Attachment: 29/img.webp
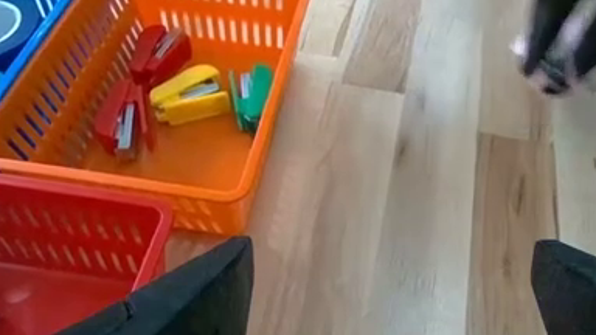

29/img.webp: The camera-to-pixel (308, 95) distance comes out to thirty centimetres.
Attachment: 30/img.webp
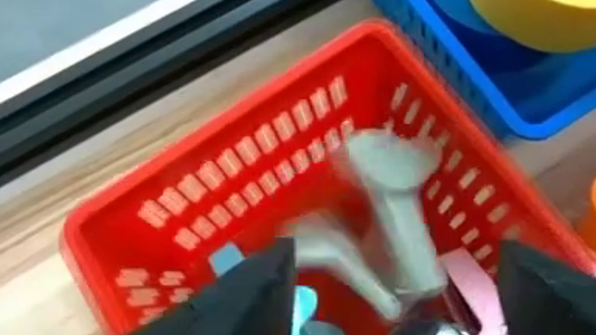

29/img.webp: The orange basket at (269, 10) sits twenty-nine centimetres from the camera.
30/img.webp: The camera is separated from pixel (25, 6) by one hundred thirty-two centimetres.
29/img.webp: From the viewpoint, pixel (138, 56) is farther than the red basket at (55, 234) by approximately seven centimetres.
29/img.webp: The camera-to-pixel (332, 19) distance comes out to thirty-four centimetres.
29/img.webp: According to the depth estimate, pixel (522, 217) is twenty-four centimetres from the camera.
